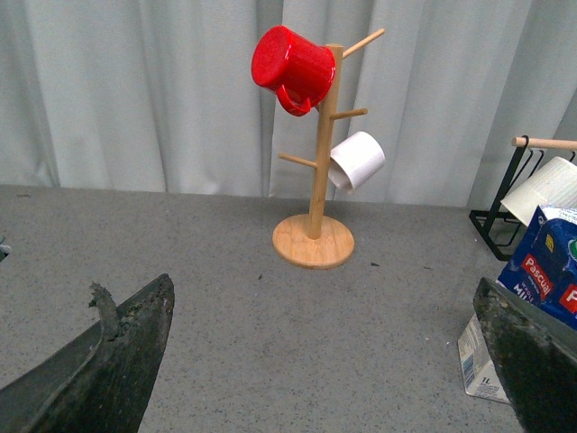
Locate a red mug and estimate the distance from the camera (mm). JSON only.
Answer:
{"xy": [290, 66], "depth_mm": 371}

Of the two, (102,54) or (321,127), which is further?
(102,54)

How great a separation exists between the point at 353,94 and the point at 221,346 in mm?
438

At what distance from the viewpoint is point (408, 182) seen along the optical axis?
686mm

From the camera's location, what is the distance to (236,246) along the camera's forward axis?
1.849ft

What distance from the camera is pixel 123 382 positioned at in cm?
7.5

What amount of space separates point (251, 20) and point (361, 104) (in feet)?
0.688

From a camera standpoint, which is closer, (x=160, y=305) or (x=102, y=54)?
(x=160, y=305)

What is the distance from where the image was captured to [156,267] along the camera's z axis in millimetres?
514

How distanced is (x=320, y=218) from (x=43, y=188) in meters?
0.530

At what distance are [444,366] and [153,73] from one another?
591 millimetres

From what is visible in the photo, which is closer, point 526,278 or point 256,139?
point 526,278

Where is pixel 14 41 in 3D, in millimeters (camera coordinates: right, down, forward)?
(-422, -279, 554)

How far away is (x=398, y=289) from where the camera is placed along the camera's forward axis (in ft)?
1.660

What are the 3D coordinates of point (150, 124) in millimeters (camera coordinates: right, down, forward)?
(-238, -170, 619)

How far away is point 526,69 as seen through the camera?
1.923 feet

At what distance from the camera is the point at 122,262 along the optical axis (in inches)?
20.38

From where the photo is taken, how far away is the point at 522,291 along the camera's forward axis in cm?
33.8
